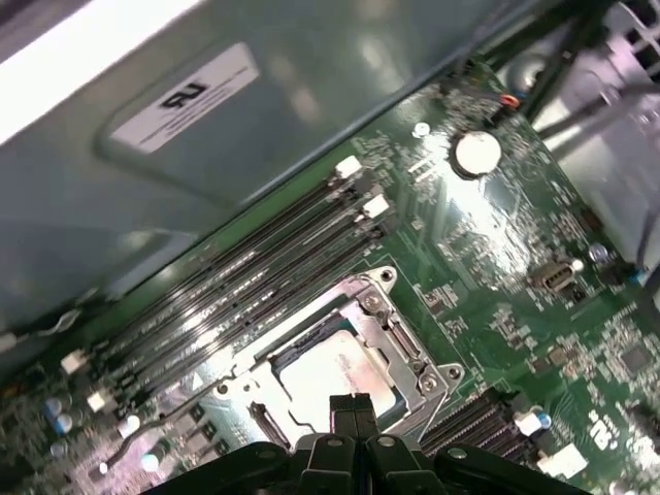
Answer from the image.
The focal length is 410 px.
Depth to the point at x=61, y=452, please. Use inches. Answer in JSON.

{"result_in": 7.6}

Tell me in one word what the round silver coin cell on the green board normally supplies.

Power

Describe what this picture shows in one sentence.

A black gripper reaches over a green computer motherboard with a processor in its socket, long memory slots beside it and a grey metal case around it.

Can you estimate how far the point at x=81, y=219 is from the point at x=541, y=44 (inches)? Answer in JSON.

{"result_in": 8.7}

How far does the cpu located at x=335, y=373 lie from the point of view of this shot (inches)? Answer in JSON.

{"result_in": 7.3}

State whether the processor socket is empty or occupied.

Occupied by a processor

